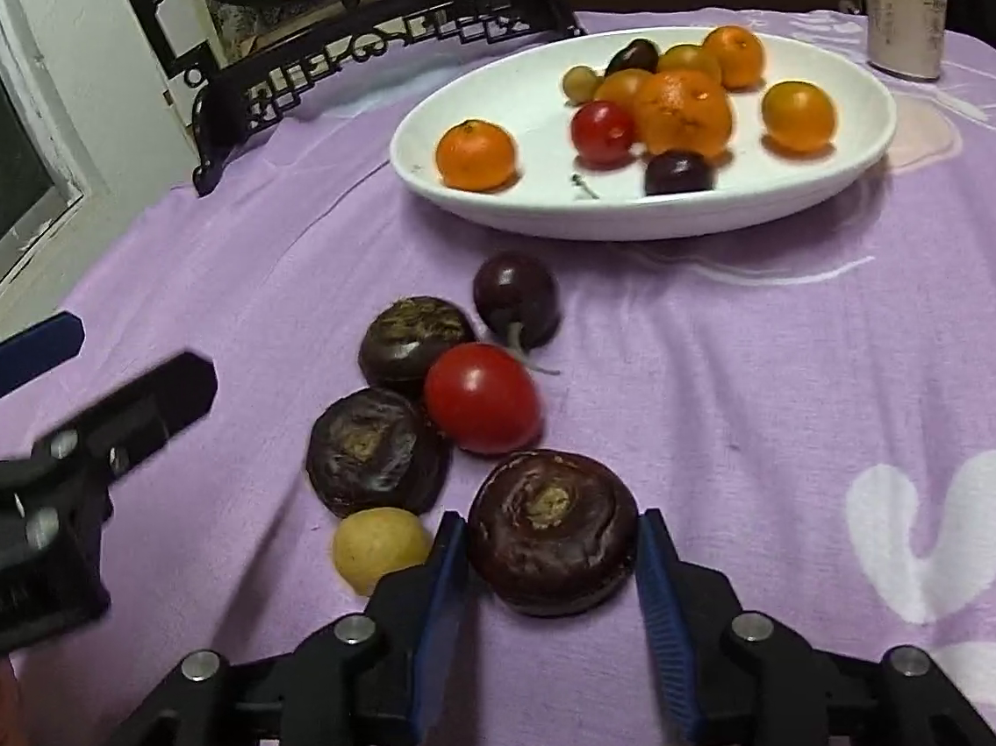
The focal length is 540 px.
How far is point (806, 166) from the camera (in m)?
0.210
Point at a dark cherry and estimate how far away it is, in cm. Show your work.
Location: (517, 294)
Endpoints: (483, 324), (554, 277)
Size in the image = √((554 - 483)² + (324 - 277)²) = 85 px
Real size ≈ 2.7 cm
Depth = focal length × real size / size in the image = 540 × 2.7 / 85 = 17.2 cm
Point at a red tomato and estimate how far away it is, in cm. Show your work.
Location: (482, 395)
Endpoints: (431, 419), (533, 379)
Size in the image = √((533 - 431)² + (419 - 379)²) = 110 px
Real size ≈ 3.0 cm
Depth = focal length × real size / size in the image = 540 × 3.0 / 110 = 14.7 cm
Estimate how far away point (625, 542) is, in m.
0.117
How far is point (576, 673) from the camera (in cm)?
11.0
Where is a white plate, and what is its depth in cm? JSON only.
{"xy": [475, 99], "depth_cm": 30.1}
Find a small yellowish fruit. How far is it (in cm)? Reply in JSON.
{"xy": [378, 546], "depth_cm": 11.9}
